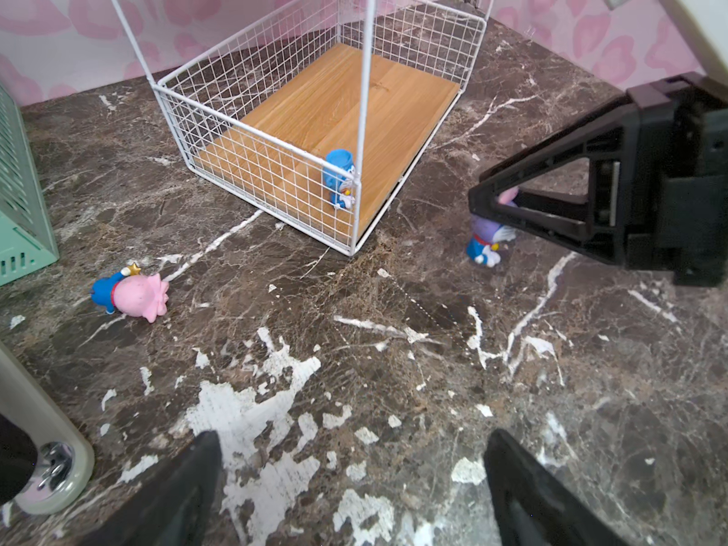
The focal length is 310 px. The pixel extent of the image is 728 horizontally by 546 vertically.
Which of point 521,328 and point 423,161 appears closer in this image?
point 521,328

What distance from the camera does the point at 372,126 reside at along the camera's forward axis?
350mm

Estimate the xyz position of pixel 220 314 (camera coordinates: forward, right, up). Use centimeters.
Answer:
(23.5, -11.3, -3.0)

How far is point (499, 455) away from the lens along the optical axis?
9.0cm

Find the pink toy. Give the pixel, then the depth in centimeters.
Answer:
[139,295], 21.3 centimeters

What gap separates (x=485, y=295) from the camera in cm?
26.6

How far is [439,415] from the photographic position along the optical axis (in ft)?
0.70

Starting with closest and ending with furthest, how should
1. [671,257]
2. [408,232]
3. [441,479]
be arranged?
1. [671,257]
2. [441,479]
3. [408,232]

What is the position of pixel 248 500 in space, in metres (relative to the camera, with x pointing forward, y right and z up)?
(0.180, -0.069, -0.127)

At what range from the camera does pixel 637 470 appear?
0.685 ft

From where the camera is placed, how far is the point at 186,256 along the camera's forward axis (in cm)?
25.9

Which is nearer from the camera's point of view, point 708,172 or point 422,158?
point 708,172

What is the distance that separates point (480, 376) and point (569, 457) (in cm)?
6.9

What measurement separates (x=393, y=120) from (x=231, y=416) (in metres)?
0.33

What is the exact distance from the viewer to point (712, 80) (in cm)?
13.0

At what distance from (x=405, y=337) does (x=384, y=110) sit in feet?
0.86

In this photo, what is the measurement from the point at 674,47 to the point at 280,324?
0.67 m

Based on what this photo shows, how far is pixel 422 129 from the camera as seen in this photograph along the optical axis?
1.172 ft
